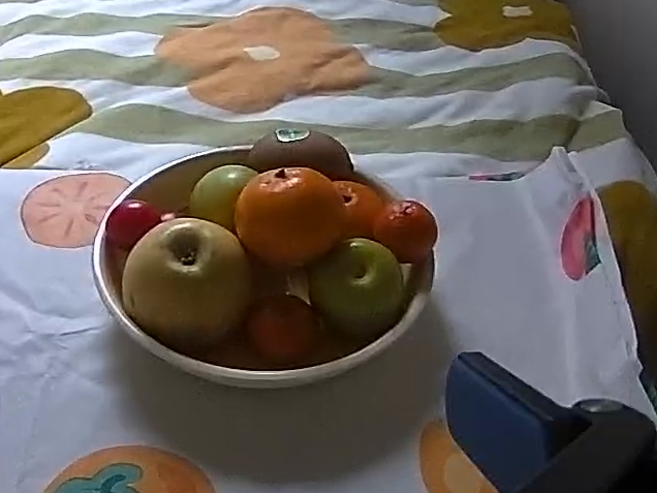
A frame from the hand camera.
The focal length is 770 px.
> To stop the green apple at [357, 286] from being pushed sideways into the yellow apple at [185, 284], which side of the green apple at [357, 286] should a stopper go on, left or right, as the camera sees it?
Left.
> If the yellow apple at [185, 284] were in the middle of the frame, which direction, right or left, would the camera turn to put the green apple at [357, 286] there instead?
Right.
